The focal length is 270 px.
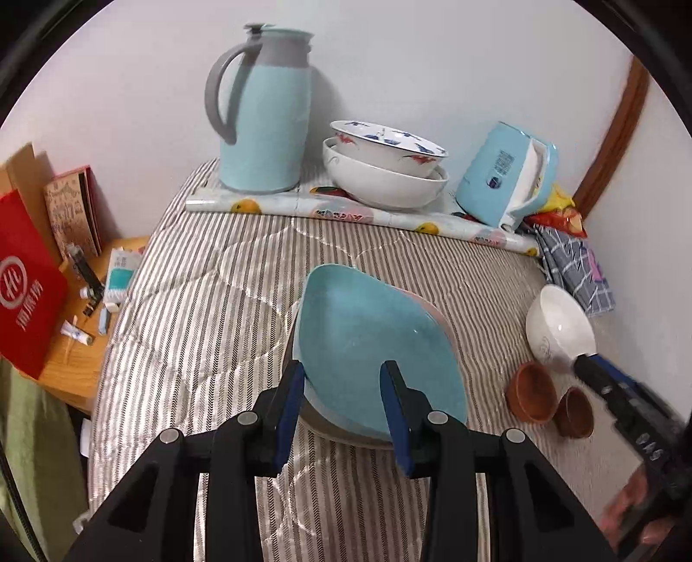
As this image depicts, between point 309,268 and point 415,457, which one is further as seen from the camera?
point 309,268

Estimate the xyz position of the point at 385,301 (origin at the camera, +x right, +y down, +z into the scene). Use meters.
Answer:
(0.034, 0.001, 0.205)

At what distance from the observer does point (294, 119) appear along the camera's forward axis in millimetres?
282

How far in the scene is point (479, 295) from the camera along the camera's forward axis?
317 millimetres

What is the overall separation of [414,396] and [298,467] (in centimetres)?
12.5

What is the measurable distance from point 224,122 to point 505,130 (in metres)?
0.442

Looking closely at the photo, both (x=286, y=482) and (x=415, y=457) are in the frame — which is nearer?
(x=415, y=457)

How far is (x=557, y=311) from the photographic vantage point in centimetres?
28.3

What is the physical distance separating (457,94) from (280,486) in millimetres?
607

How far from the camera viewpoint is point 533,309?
262 mm

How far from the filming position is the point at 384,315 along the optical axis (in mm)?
201

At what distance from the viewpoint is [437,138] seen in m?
0.423

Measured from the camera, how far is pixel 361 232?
33.5cm

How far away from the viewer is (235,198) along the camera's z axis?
296mm

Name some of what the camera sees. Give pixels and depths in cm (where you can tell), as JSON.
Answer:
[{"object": "side table", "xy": [82, 324]}, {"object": "red bag", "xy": [26, 285]}, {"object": "rolled fruit-print sheet", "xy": [359, 212], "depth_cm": 32.6}, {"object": "teal kettle", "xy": [506, 177], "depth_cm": 35.5}, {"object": "teal square plate", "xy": [372, 346], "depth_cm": 18.6}, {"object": "teal thermos jug", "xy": [264, 117], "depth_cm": 25.8}]

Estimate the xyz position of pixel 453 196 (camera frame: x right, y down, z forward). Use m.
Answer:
(0.232, -0.214, 0.486)

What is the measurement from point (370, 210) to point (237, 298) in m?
0.201

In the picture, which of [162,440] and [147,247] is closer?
[162,440]
